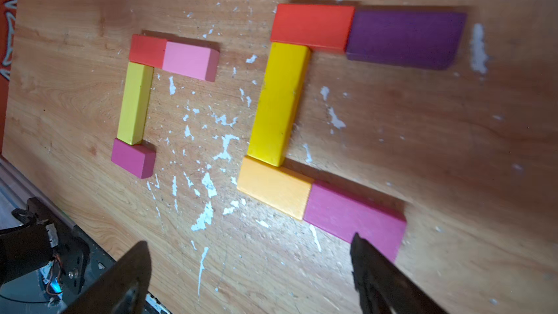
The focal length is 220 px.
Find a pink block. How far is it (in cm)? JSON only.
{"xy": [337, 210], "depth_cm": 15.5}
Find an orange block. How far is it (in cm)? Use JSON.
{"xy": [311, 25], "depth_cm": 16.5}
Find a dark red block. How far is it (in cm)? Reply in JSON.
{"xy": [146, 52], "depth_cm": 24.9}
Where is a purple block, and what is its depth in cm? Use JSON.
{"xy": [410, 39], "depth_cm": 13.7}
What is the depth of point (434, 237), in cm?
14.2
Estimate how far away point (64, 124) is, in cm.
36.4
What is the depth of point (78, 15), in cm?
34.7
